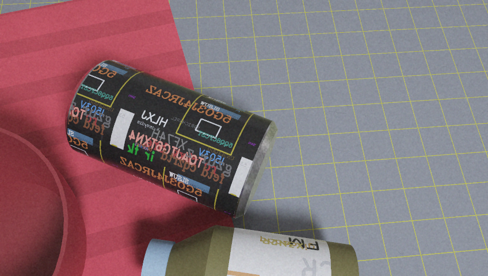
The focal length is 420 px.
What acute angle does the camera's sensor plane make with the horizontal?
About 24 degrees.
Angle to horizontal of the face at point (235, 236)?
About 45 degrees.
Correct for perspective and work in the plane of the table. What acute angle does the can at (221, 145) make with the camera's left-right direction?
About 22 degrees.
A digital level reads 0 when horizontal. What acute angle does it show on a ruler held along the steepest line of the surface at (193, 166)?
About 39 degrees.
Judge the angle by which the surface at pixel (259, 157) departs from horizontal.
About 44 degrees.
